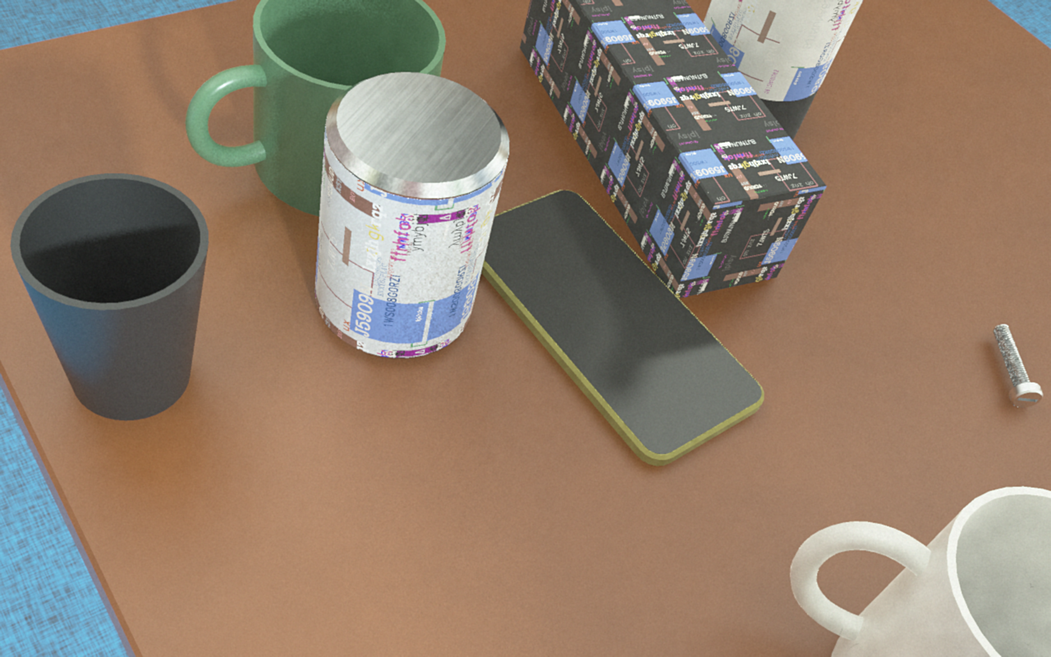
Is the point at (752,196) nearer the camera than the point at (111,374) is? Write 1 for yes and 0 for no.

0

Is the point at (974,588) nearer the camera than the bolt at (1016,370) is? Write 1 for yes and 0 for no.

1

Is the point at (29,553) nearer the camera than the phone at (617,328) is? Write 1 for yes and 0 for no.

0

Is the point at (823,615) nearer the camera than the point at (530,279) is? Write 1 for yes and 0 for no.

1

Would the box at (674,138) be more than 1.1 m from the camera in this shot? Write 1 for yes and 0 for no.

0

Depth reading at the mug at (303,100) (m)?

0.495 m

